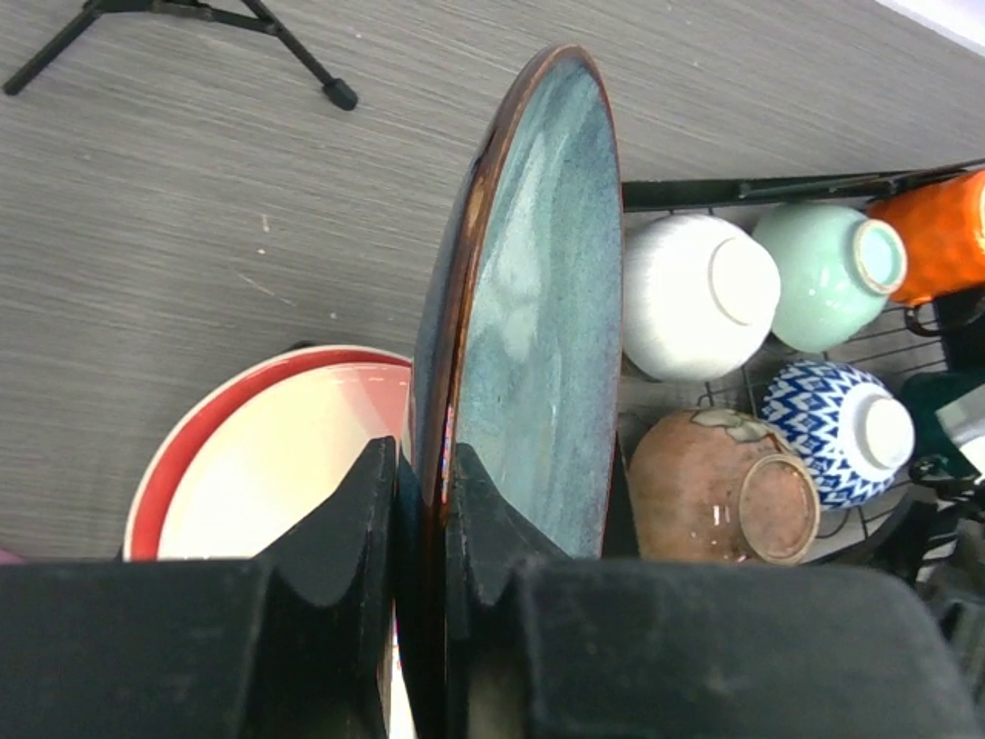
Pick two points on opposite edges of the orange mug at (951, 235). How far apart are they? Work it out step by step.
True size ≈ 10.8 cm
Edges: (938, 184), (974, 319)
Size in pixels = √((974 - 938)² + (319 - 184)²) = 140 px
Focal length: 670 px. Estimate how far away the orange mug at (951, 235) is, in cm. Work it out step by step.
Distance from the camera = focal length × true size / size in pixels = 670 × 10.8 / 140 = 51.7 cm
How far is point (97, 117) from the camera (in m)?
0.367
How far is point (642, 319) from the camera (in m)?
0.423
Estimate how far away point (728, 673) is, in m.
0.030
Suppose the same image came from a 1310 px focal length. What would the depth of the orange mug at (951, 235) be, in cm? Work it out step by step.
Distance from the camera = focal length × true size / size in pixels = 1310 × 10.8 / 140 = 101.1 cm
